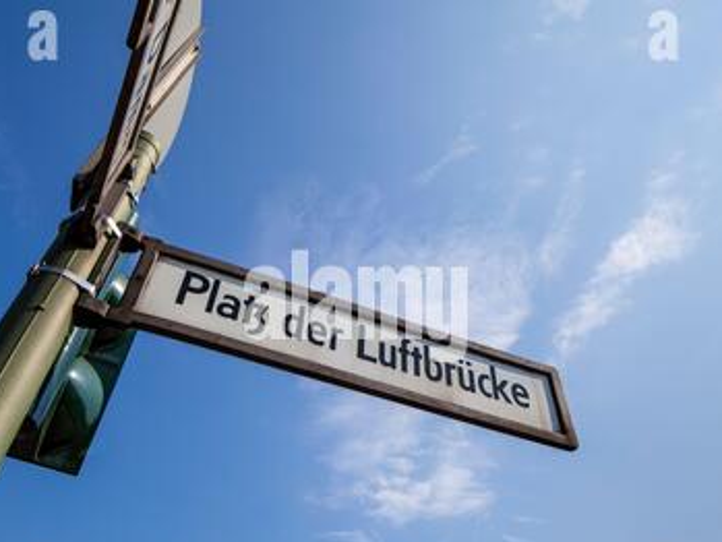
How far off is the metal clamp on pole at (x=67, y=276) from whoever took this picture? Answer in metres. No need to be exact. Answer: 1.20
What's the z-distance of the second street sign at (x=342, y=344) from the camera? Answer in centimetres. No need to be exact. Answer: 147
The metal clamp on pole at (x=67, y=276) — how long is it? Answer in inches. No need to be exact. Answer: 5
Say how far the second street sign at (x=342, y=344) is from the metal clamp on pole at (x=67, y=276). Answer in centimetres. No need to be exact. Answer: 59
